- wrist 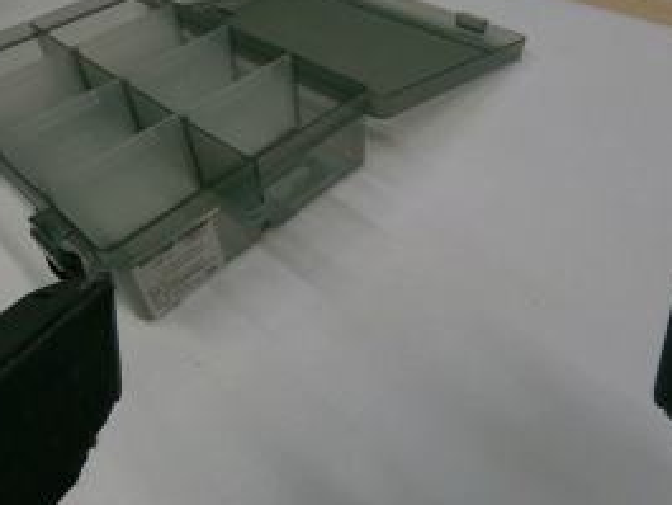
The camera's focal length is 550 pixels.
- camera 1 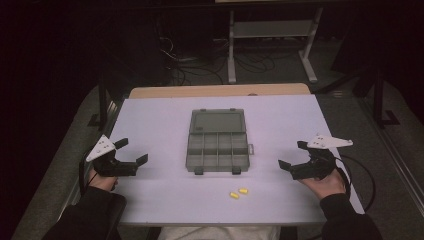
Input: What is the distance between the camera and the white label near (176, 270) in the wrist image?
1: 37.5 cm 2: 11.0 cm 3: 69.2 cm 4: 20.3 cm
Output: 4
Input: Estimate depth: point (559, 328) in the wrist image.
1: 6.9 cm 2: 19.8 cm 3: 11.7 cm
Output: 2
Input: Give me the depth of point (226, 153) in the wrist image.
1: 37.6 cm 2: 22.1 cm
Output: 2
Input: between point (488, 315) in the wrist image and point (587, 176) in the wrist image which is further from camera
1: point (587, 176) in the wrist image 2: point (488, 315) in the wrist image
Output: 1
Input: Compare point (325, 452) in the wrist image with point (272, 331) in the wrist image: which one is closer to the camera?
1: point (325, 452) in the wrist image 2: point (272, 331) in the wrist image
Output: 1
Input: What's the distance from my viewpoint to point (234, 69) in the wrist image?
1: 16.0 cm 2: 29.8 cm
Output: 2
